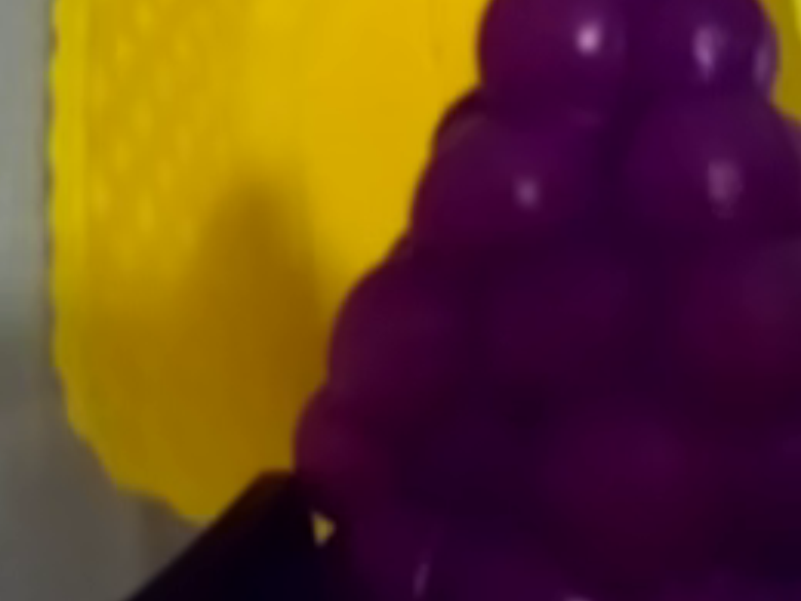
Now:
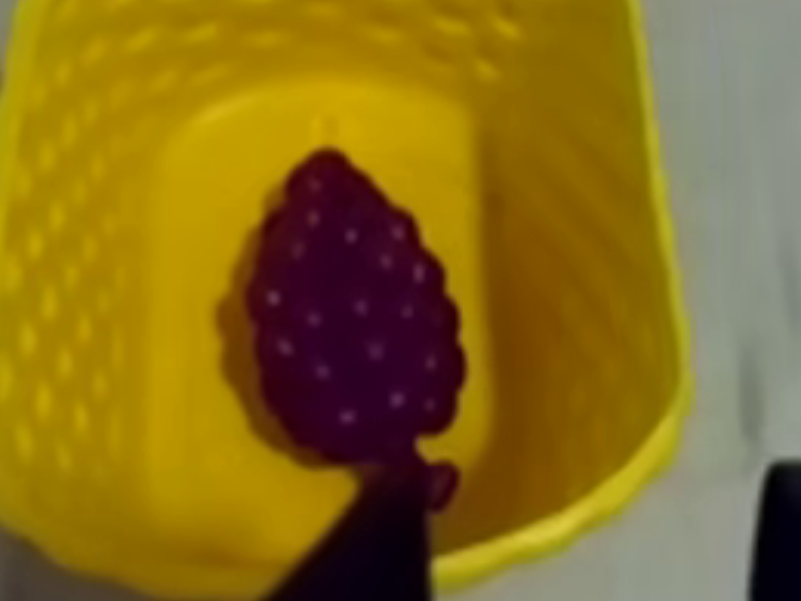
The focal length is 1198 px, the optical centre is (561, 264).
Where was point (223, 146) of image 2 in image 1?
[313, 0]
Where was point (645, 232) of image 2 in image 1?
[794, 66]
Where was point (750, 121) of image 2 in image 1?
out of view
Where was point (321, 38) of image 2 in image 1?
out of view
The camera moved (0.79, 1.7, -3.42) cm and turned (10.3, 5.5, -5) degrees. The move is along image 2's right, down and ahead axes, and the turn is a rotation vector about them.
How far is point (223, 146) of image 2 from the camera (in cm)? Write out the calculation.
In image 1: (313, 0)
Lens distortion: too large to triangulate
Estimated depth ≈ 44.0 cm
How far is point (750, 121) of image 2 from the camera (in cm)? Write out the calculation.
In image 1: out of view, so can't triangulate
Estimated depth ≈ 48.1 cm
